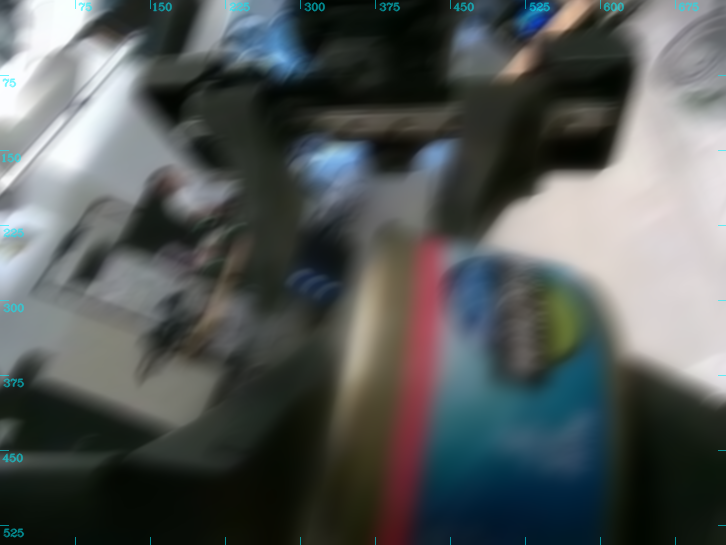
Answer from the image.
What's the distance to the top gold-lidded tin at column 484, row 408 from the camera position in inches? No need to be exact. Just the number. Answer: 3
